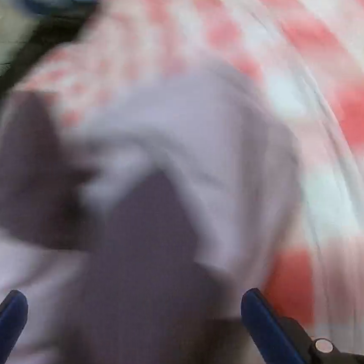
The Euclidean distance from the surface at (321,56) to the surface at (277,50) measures 64 mm.
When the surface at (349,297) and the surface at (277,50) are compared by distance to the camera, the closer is the surface at (349,297).
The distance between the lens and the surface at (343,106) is 206 mm.
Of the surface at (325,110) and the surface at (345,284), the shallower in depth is the surface at (345,284).
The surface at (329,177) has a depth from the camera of 200 mm.
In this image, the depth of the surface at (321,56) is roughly 235 mm.
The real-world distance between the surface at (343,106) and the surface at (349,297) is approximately 164 mm.
